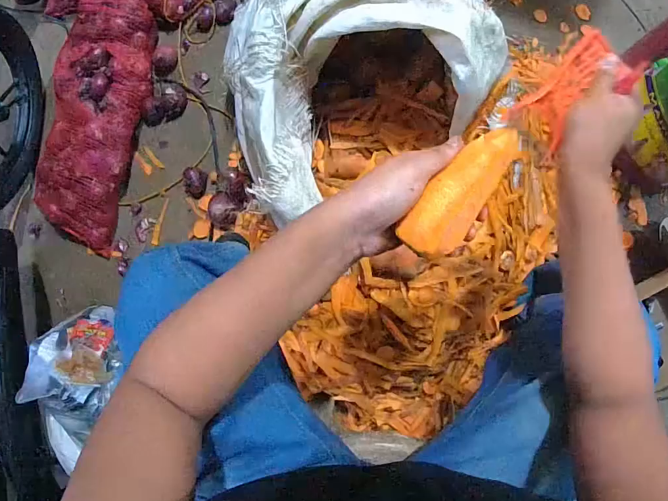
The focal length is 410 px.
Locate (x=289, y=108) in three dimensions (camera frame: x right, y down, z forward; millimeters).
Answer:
(-76, -220, 611)

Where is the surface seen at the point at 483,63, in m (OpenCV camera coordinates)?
(0.194, -0.249, 0.472)

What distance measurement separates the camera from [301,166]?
62.2 centimetres

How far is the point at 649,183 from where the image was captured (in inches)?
30.21

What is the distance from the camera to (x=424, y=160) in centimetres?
26.8

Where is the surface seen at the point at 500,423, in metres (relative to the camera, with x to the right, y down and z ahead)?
(0.161, 0.182, 0.363)

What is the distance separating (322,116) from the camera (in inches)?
27.46

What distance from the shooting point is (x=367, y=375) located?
64.4 cm

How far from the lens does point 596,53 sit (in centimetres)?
25.3

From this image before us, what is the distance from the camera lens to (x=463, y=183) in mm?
265

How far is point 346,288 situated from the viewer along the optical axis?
622mm

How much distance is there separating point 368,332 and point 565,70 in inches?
18.16

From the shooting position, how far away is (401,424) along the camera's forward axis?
0.799m
